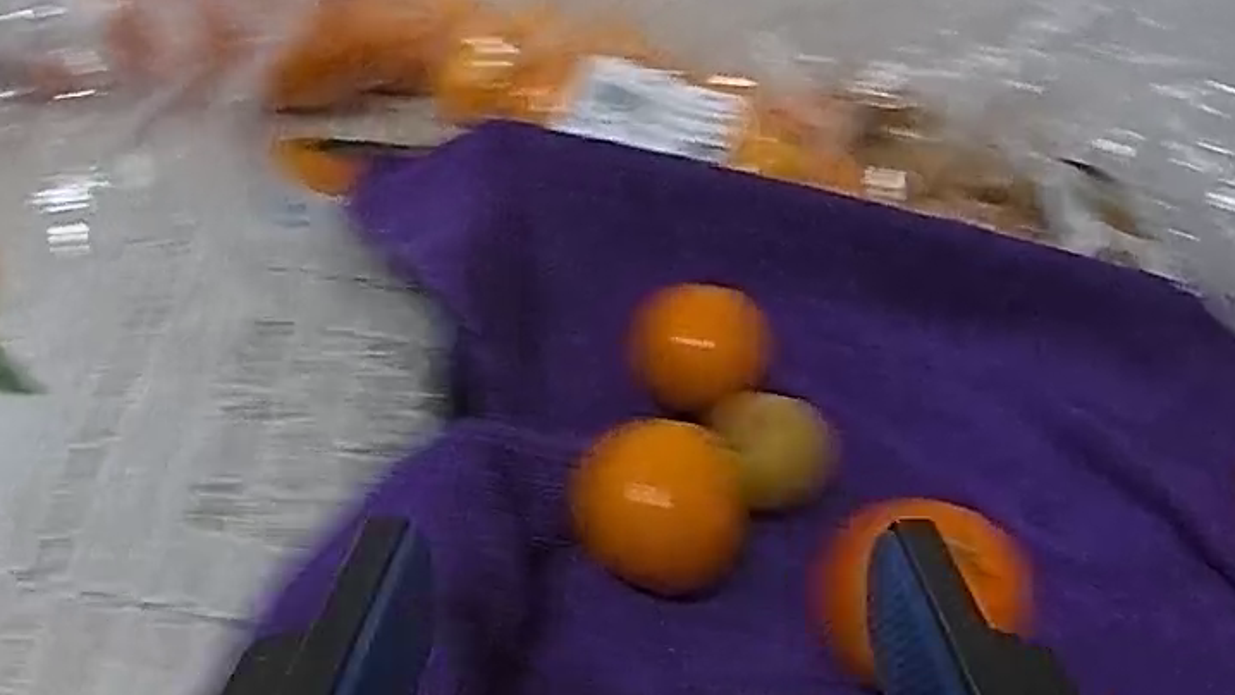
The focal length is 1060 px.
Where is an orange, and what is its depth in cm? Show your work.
Pixel: (652, 494)
Edge pixels: (572, 497), (743, 516)
Apparent span = sqrt((743 - 572)^2 + (516 - 497)^2) = 172 px
Actual span ≈ 3.4 cm
Depth = focal length * actual span / apparent span = 1060 * 3.4 / 172 = 21.0 cm
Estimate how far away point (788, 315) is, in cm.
32.3
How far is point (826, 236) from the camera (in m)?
0.33
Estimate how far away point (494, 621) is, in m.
0.17
